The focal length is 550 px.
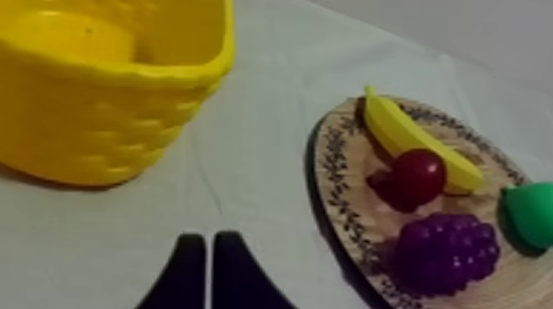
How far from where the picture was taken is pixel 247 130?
1.544 feet

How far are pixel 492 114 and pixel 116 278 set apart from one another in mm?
556

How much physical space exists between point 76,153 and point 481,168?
0.432 m

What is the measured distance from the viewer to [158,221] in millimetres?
358

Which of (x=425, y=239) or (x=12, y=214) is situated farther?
(x=425, y=239)

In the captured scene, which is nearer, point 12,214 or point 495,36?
point 12,214

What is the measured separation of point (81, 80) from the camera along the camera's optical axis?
26.7 centimetres

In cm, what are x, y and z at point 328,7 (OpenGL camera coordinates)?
(7.4, 20.1, -74.2)

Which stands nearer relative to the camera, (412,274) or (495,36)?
(412,274)

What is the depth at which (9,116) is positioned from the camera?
0.284 meters

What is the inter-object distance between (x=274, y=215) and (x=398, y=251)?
96mm

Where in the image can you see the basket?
(83, 50)

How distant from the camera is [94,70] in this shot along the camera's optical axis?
0.869 feet

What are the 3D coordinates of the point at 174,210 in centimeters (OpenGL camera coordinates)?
(-6.9, -3.8, -37.1)

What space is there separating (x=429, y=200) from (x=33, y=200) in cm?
31.9

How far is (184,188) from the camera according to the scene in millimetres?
391

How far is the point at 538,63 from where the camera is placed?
817mm

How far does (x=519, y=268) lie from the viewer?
47.3cm
